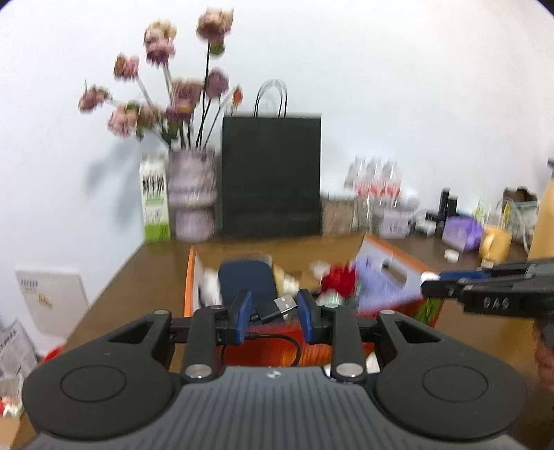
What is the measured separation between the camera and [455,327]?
29.8cm

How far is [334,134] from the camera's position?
0.743 m

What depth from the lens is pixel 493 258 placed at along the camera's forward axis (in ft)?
1.634

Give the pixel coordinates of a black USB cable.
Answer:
[277,308]

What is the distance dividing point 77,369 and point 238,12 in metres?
0.893

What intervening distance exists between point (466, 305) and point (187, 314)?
23.9 cm

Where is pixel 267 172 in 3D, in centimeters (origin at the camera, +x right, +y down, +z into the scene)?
(-1.9, -15.1, 64.5)

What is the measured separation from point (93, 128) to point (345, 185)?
0.839m

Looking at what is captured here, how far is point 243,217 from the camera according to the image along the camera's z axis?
2.177ft

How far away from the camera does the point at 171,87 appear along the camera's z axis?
461 mm

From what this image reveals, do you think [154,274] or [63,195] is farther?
[63,195]

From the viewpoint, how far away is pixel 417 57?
2.244ft

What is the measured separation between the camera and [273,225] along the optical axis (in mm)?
678

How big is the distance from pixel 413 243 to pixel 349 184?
269mm

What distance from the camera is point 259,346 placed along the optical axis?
8.85 inches

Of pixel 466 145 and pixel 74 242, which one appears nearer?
pixel 74 242

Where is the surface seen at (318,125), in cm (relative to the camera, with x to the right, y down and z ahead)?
(10.9, -27.2, 61.6)

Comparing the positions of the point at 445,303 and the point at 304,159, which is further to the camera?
the point at 304,159
